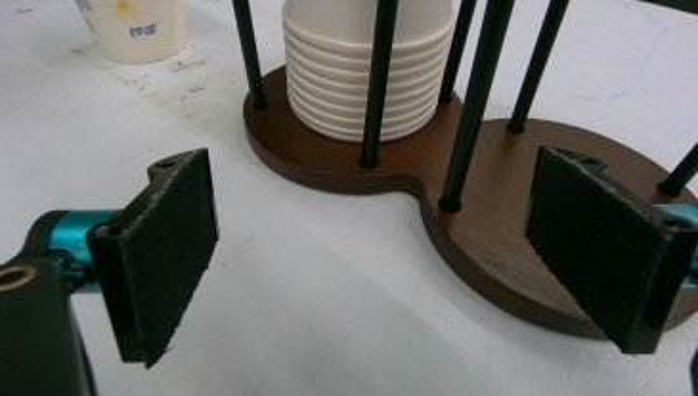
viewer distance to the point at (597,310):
9 cm
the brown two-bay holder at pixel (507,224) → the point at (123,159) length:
17 cm
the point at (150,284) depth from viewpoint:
7 cm
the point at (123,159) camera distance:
19 cm
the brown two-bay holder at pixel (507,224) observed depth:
15 cm
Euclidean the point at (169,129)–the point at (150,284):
15 cm
